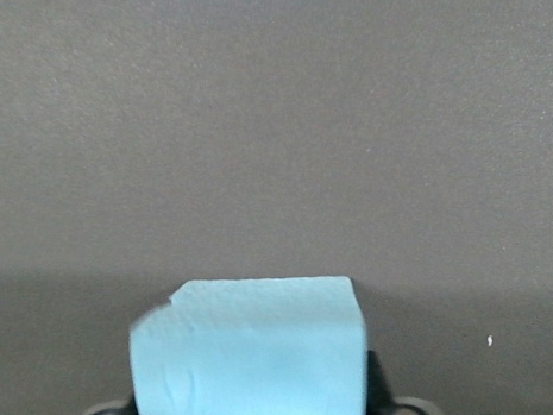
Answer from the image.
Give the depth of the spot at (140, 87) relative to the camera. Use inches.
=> ~6.9 inches.
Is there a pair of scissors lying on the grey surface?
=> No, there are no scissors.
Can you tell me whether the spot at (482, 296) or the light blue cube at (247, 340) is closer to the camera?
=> The light blue cube at (247, 340).
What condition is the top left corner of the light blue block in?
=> Chipped or torn
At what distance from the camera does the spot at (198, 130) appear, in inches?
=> ~6.8 inches.
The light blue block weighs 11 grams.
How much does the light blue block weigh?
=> 11 grams
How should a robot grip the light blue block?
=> Grip it gently by its opposite sides, so it isn't squashed or damaged.
